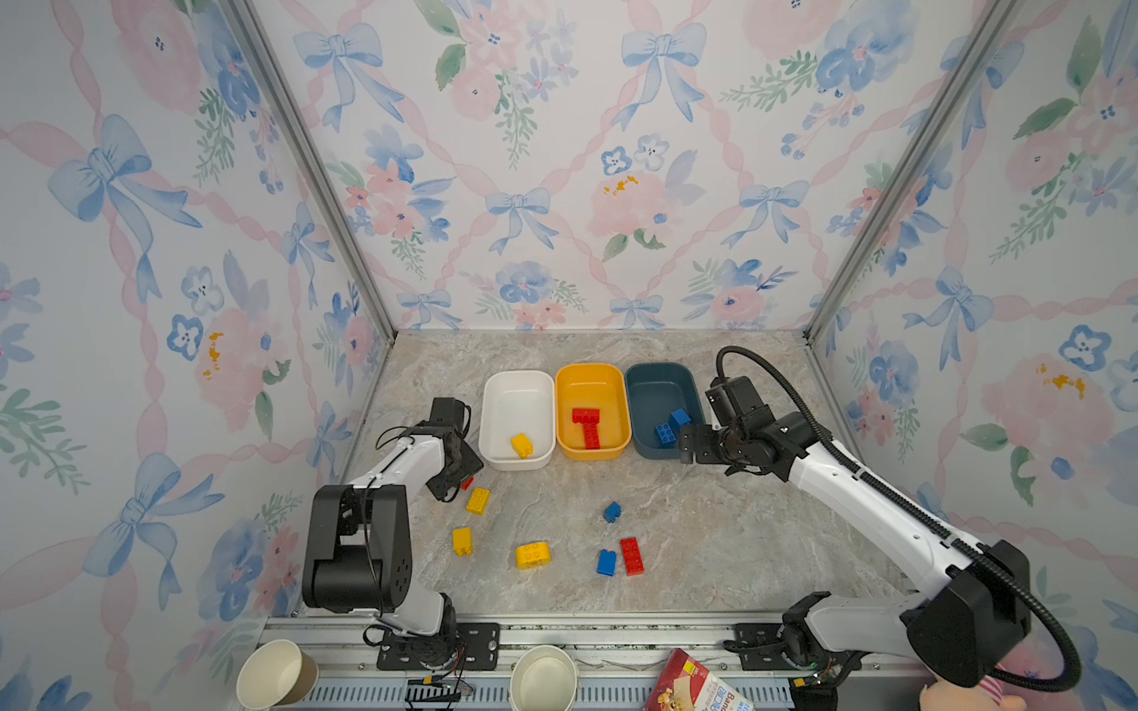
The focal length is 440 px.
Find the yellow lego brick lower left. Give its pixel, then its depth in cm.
(462, 538), 85.7 cm
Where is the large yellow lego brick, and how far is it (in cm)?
(533, 555), 82.0 cm
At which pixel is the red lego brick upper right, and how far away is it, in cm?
(579, 415), 103.3 cm
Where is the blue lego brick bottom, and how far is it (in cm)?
(606, 566), 83.6 cm
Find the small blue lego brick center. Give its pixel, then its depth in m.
(614, 510), 0.893 m
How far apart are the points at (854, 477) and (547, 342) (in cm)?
84.1
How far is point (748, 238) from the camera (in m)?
1.050
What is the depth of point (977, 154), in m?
0.766
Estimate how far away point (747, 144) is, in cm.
88.7
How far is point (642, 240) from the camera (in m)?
1.054
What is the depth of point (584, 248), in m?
1.072
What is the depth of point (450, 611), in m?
0.684
